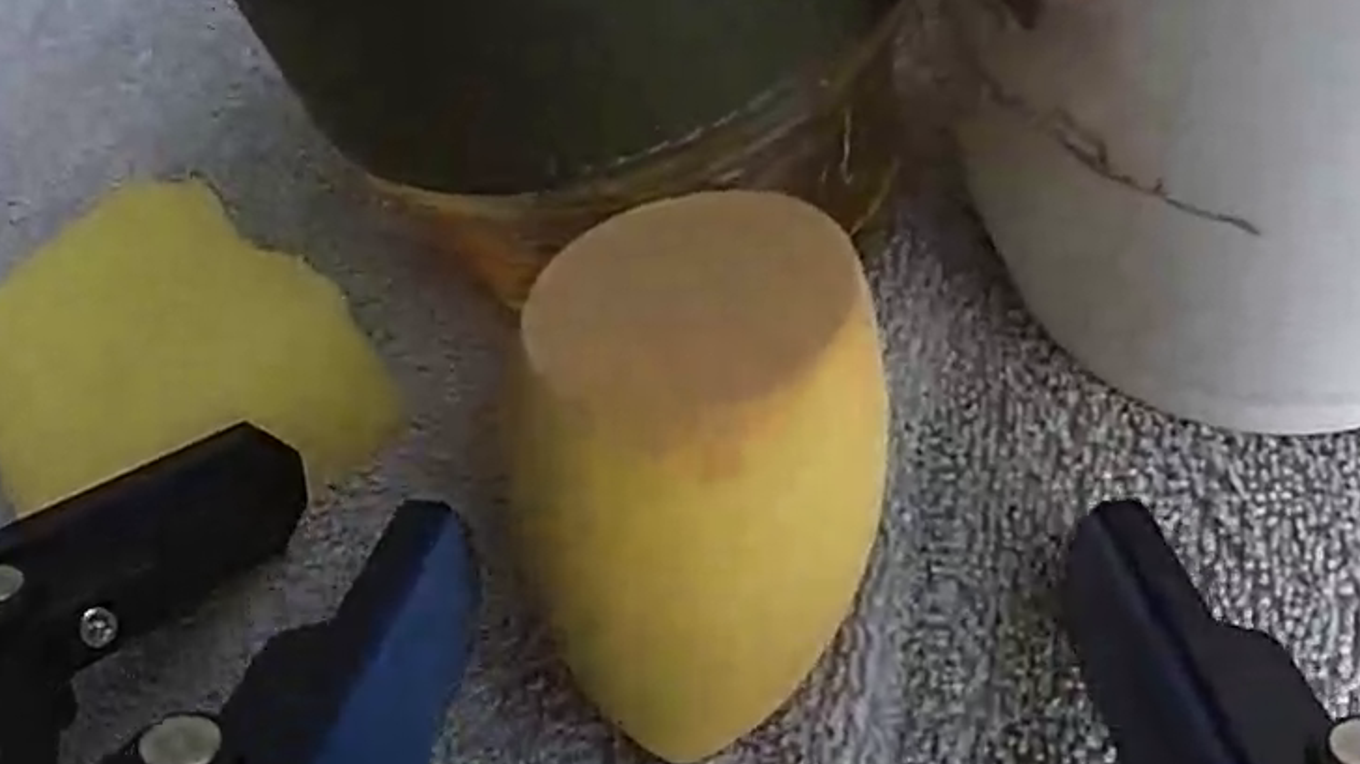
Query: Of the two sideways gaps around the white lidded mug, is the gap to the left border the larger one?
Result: yes
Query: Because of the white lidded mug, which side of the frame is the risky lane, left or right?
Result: right
